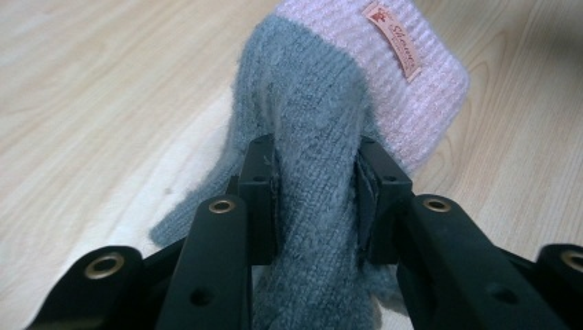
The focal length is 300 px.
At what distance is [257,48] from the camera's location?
0.312ft

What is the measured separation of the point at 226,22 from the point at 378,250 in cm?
21.3

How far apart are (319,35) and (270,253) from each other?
68mm

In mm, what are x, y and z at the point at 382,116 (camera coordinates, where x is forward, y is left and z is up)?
(104, -32, 17)

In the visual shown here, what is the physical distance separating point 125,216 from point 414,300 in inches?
6.05

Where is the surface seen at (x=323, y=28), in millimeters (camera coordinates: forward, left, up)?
(95, -10, 44)

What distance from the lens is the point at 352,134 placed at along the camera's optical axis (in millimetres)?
92

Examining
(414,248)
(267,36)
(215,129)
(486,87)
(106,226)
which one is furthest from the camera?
(486,87)

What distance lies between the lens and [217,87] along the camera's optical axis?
20.3cm

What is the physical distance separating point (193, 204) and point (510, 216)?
0.590 ft

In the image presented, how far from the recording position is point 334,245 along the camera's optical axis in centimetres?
8.5

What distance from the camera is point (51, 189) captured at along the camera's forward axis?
0.170m

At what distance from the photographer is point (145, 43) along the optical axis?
0.718 feet

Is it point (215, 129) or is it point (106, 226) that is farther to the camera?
point (215, 129)

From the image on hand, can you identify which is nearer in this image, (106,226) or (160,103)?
(106,226)

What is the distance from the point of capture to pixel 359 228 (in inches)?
3.50

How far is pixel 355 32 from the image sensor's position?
9.8cm

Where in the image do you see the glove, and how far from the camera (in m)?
(312, 131), 0.088 m
